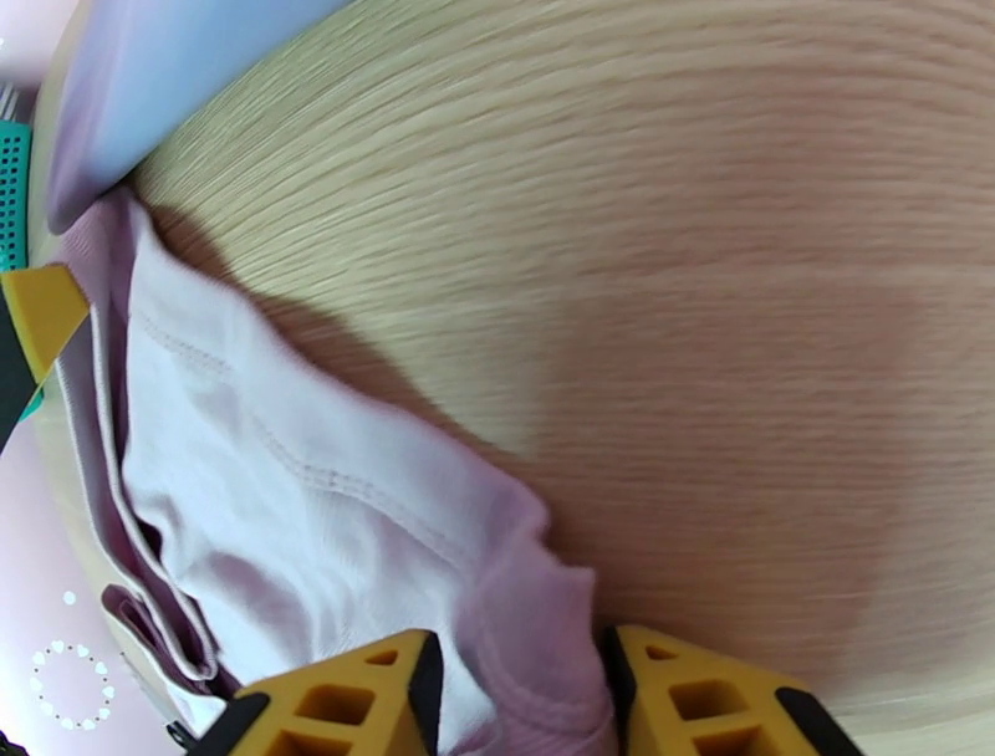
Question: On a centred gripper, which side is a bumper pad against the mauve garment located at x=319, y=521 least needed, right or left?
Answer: right

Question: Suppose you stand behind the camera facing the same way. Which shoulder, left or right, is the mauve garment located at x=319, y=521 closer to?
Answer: left

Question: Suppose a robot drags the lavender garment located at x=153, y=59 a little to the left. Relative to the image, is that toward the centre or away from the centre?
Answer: away from the centre

